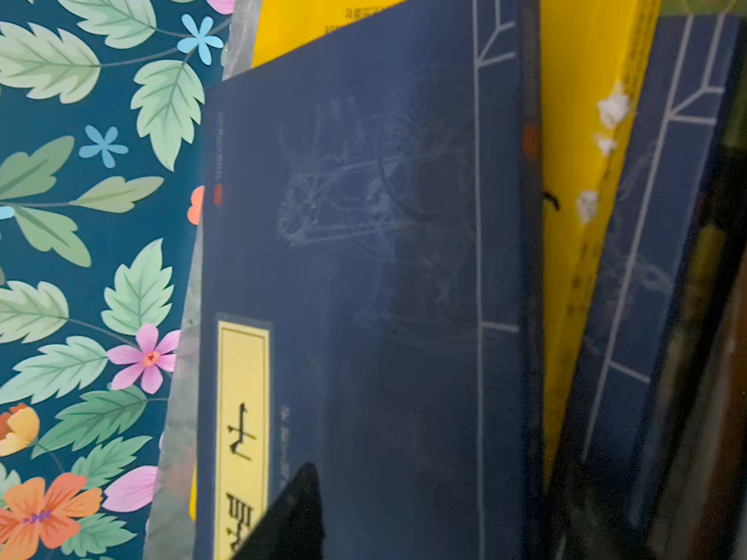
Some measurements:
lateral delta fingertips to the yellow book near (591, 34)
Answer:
Right 1.2 inches.
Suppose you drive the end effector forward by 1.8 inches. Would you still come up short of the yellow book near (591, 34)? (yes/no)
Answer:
No.
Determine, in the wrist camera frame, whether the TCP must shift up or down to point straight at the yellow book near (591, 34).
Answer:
Up.
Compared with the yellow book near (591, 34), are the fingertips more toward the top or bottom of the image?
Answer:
Bottom.
